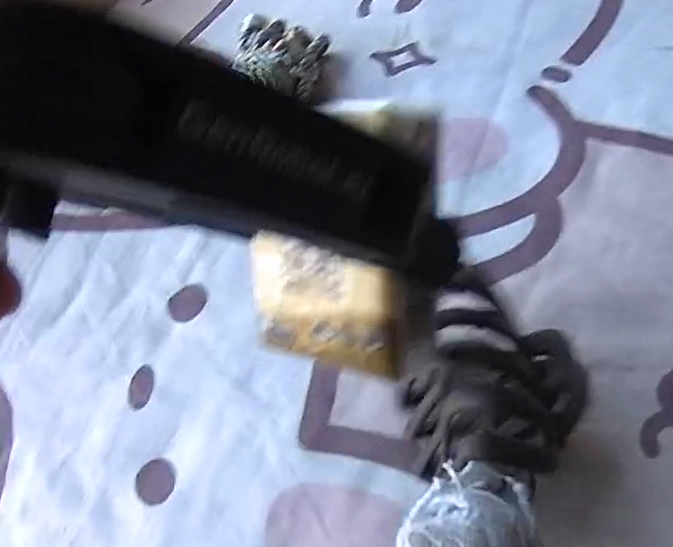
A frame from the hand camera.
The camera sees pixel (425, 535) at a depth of 4.9in.
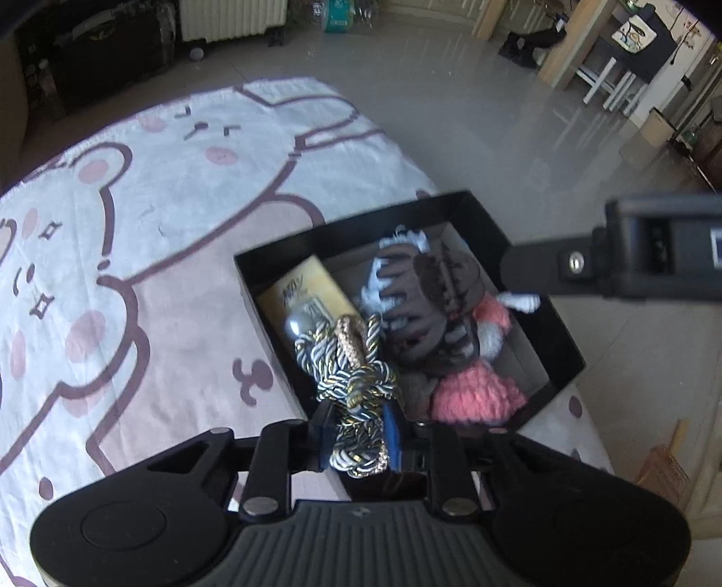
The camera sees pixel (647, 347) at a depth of 22.7in.
